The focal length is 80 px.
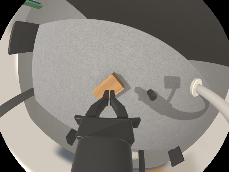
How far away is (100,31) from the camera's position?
0.217 metres

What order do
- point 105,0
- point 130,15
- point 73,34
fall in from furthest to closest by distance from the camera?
point 130,15 > point 105,0 > point 73,34

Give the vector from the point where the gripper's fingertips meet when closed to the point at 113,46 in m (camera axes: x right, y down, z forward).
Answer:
(0.006, -0.147, 0.080)

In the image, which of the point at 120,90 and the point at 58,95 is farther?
the point at 58,95

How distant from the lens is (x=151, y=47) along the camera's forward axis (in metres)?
0.214

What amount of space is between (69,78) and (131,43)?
279mm

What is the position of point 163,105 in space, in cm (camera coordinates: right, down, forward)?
(21.1, 8.5, 27.3)

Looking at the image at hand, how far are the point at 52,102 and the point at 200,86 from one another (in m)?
0.794

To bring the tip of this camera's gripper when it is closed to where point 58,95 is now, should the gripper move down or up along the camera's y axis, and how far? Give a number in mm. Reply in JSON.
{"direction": "down", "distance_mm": 38}

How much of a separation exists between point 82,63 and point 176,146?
0.949 metres

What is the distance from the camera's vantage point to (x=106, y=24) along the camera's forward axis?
0.678 ft

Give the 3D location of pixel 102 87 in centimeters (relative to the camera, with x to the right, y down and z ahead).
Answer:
(-3.7, 0.5, 23.5)

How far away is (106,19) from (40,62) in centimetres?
78.0

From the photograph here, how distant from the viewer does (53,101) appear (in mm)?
359

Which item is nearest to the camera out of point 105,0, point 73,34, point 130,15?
point 73,34

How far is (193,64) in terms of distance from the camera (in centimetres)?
70.8

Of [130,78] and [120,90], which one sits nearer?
[120,90]

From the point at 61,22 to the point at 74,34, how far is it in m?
0.137

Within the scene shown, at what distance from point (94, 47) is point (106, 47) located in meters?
0.044

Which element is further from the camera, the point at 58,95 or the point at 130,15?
the point at 130,15

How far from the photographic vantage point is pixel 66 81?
298mm

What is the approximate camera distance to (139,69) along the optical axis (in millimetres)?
244

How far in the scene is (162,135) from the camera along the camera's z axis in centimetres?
33.5

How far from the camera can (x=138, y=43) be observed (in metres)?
0.216

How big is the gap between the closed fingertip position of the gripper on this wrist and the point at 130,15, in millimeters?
683

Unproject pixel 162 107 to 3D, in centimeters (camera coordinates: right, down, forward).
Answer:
(20.6, 9.2, 27.6)

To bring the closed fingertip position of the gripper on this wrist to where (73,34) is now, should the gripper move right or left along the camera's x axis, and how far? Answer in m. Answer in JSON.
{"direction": "left", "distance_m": 0.153}
